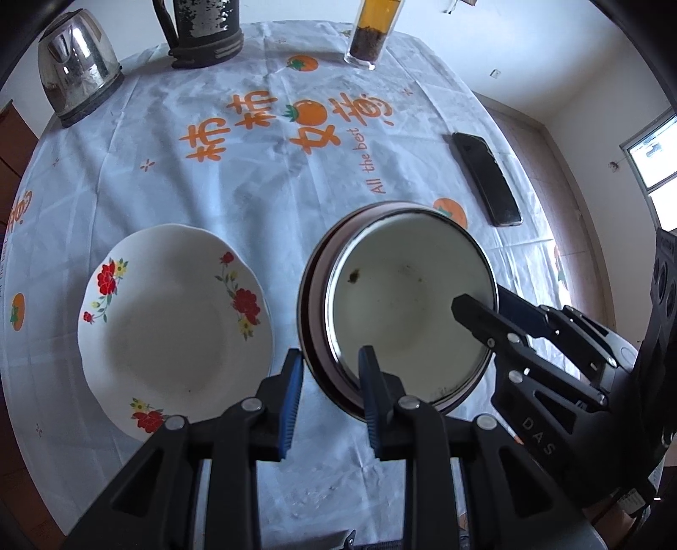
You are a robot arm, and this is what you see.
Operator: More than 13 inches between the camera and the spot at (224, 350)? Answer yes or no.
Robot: No.
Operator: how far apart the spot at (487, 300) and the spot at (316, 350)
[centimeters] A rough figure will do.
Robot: 11 centimeters.
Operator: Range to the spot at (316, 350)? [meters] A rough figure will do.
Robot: 0.11 meters.
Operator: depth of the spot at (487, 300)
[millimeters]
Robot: 139 millimeters.
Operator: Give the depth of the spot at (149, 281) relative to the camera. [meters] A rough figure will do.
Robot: 0.18 meters.
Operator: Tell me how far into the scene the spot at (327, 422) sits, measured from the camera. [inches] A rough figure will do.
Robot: 8 inches.
